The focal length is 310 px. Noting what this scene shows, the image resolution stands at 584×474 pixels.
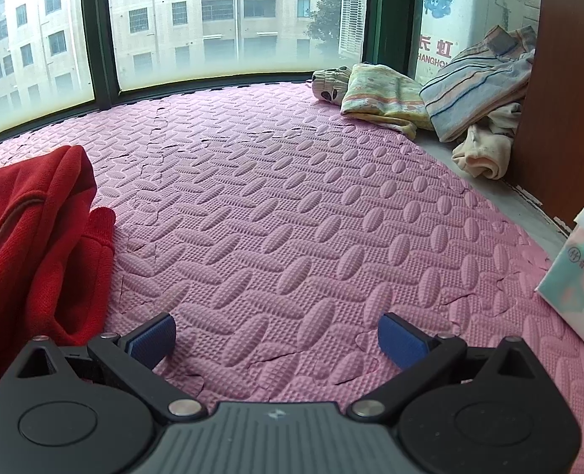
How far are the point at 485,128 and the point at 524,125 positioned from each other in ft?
0.219

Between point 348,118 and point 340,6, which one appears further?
point 340,6

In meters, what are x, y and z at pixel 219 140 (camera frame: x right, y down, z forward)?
(-0.087, -0.117, 0.357)

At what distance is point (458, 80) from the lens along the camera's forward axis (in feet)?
1.160

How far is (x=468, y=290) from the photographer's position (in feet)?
0.588

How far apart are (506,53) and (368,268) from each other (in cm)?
44.6

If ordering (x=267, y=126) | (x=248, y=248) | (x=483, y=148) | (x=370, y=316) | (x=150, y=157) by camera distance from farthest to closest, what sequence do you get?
(x=267, y=126) > (x=150, y=157) > (x=483, y=148) > (x=248, y=248) > (x=370, y=316)

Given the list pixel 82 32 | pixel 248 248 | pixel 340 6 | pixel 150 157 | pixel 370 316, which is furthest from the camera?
pixel 340 6

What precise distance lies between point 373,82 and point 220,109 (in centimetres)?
24.4

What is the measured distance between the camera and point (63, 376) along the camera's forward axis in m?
0.054

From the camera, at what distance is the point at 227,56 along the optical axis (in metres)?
0.588

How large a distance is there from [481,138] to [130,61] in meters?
0.654

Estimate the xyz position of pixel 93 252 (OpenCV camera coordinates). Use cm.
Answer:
(-12.6, 0.9, 17.0)

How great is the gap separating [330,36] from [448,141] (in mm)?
426

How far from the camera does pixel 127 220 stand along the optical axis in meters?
0.232

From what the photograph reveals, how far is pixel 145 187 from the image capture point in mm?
272

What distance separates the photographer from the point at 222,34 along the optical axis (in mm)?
553

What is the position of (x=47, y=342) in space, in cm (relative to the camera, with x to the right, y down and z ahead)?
(-7.1, 3.1, 6.7)

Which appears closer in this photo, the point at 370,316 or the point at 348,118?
the point at 370,316

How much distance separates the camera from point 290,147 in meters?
0.339

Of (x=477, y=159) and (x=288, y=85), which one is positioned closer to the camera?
(x=477, y=159)

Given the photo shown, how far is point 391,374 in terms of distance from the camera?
0.138 m

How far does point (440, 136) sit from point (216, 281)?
0.360 metres
